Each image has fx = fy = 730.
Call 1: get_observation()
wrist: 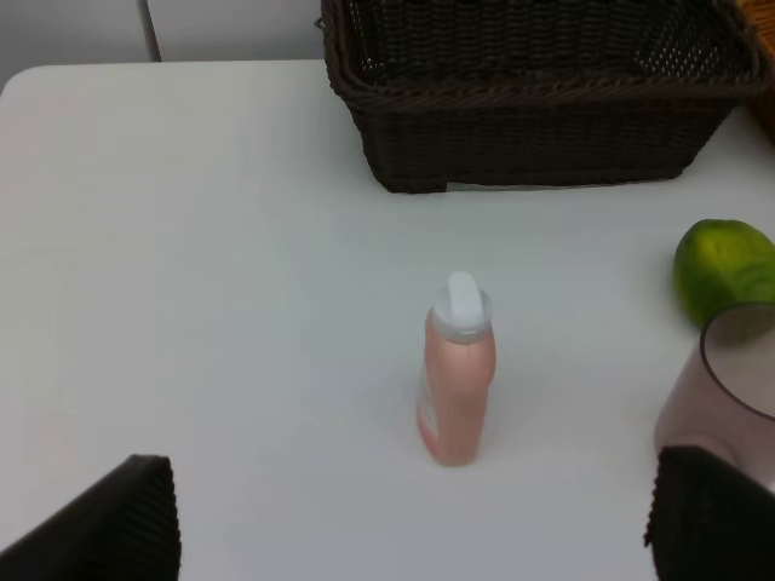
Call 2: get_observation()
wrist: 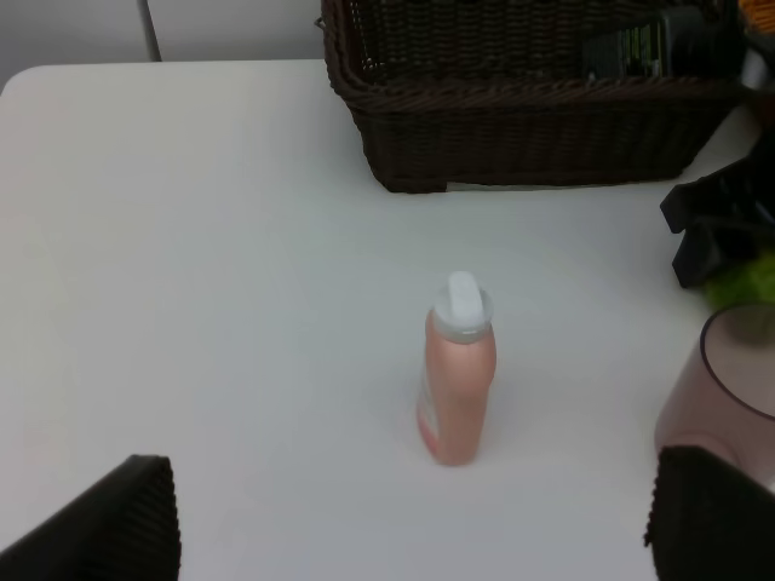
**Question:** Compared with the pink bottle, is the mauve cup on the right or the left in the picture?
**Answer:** right

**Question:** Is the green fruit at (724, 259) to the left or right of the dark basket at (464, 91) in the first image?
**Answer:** right

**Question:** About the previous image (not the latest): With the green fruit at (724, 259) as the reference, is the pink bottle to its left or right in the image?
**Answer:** left

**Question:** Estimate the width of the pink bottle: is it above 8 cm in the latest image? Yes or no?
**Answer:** no

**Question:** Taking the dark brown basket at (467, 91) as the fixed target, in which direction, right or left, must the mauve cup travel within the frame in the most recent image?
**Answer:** left

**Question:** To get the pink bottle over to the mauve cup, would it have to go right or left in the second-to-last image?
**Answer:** right

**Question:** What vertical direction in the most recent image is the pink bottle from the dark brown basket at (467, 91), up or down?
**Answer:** down

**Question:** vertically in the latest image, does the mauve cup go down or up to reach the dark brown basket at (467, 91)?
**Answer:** up

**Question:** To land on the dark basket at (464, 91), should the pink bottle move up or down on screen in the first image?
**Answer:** up

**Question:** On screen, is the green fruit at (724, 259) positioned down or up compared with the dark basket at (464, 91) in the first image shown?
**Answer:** down

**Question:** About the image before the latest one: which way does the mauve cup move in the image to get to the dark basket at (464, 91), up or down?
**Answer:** up

